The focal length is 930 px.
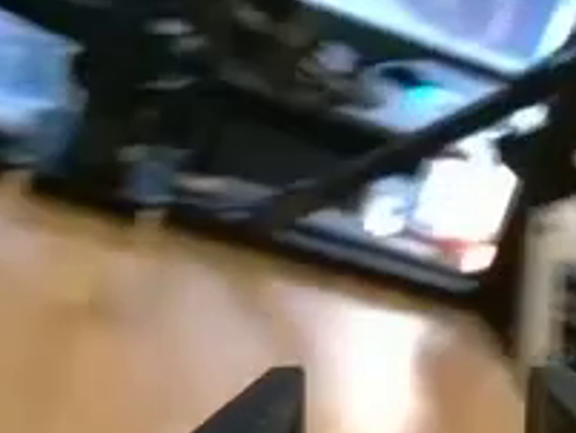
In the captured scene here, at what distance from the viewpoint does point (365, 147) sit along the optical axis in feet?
2.67

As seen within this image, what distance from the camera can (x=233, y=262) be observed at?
29.86 inches

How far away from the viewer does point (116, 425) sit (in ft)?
1.55

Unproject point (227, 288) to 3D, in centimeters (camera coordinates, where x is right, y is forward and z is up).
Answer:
(-4.4, 69.9, -5.4)

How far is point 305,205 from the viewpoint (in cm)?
79.4

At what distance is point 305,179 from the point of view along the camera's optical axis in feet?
2.69

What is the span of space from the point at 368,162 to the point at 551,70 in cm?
17.2

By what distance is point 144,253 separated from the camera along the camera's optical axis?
713 mm

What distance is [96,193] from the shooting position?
2.485 feet

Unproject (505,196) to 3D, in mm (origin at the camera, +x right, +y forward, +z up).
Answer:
(198, 833, 18)

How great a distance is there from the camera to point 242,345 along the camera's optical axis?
612mm

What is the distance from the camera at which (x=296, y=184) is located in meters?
0.80

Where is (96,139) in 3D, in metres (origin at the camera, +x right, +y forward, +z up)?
(-0.151, 0.743, 0.061)

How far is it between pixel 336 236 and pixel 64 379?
0.38 meters
